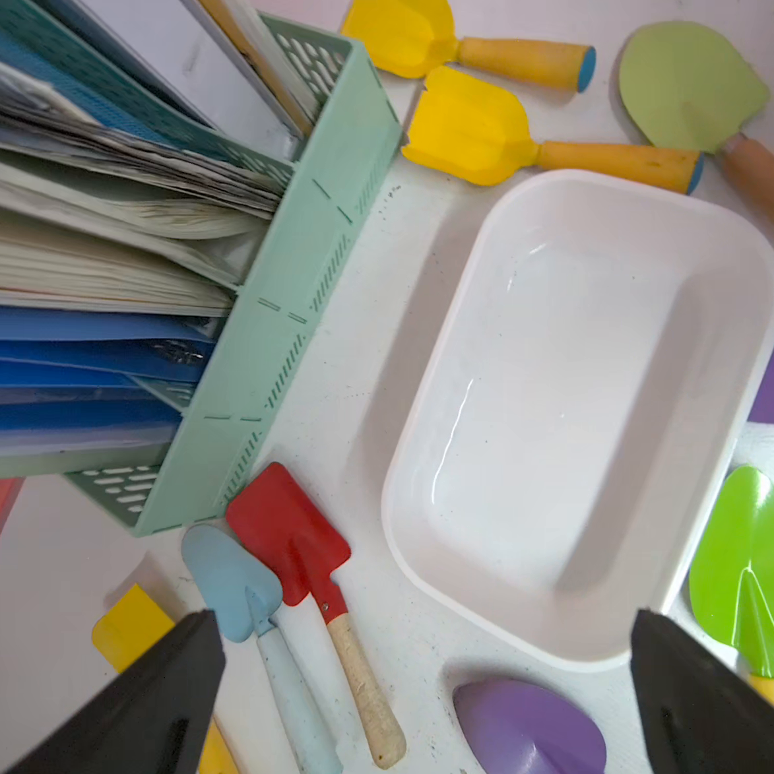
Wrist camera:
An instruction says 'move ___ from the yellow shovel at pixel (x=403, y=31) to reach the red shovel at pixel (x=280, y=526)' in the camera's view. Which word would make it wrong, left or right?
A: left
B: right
B: right
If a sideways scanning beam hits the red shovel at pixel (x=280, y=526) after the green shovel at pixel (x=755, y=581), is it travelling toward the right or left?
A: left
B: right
A: left
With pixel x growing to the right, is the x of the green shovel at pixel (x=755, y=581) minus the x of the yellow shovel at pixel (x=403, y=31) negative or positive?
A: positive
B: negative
A: positive
